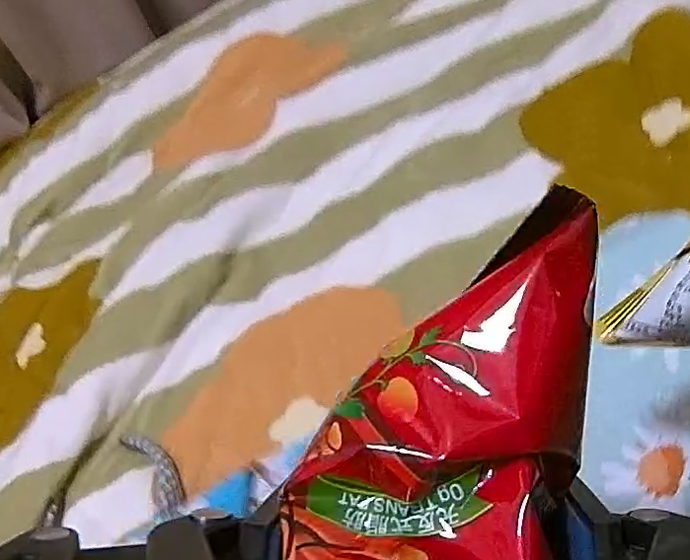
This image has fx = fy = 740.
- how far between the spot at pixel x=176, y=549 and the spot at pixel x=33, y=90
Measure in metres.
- 1.263 metres
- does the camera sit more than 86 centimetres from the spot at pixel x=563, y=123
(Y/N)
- N
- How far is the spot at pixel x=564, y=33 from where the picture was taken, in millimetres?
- 733 millimetres
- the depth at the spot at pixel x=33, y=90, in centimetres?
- 118.2 centimetres
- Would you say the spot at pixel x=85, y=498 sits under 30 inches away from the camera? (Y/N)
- Y
